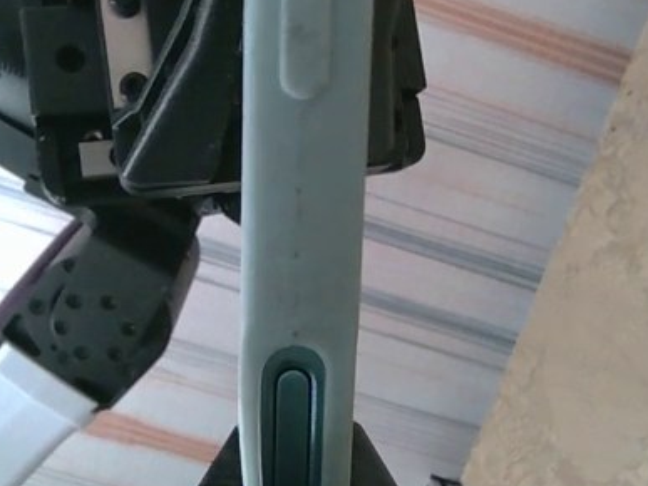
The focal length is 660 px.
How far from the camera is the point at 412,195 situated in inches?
26.56

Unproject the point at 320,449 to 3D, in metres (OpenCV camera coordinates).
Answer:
(0.000, 0.019, 0.060)

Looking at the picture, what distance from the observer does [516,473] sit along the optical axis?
0.574 meters

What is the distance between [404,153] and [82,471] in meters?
0.688

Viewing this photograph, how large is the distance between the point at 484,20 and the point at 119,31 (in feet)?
1.817

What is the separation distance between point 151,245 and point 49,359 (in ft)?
0.220

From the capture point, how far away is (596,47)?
25.43 inches

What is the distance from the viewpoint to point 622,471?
0.443 meters

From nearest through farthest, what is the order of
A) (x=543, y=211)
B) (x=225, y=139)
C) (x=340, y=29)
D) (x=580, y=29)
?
(x=340, y=29) → (x=225, y=139) → (x=580, y=29) → (x=543, y=211)

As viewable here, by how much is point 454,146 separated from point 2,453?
50.0 cm

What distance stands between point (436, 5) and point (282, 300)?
627 millimetres

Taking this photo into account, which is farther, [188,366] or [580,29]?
[188,366]

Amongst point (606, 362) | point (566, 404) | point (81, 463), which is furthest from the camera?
point (81, 463)

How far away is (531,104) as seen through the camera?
657mm

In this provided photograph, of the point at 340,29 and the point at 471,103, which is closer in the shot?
the point at 340,29

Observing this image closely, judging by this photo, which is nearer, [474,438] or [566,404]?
[566,404]

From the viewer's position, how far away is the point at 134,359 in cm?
27.7

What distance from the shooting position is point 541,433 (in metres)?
0.554

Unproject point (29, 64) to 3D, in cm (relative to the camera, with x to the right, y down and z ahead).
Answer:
(-6.9, -4.2, 15.0)

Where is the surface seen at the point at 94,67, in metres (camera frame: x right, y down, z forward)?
(-0.054, -0.041, 0.152)

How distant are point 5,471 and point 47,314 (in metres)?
0.086

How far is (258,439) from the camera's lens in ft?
0.197

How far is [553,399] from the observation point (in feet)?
1.810
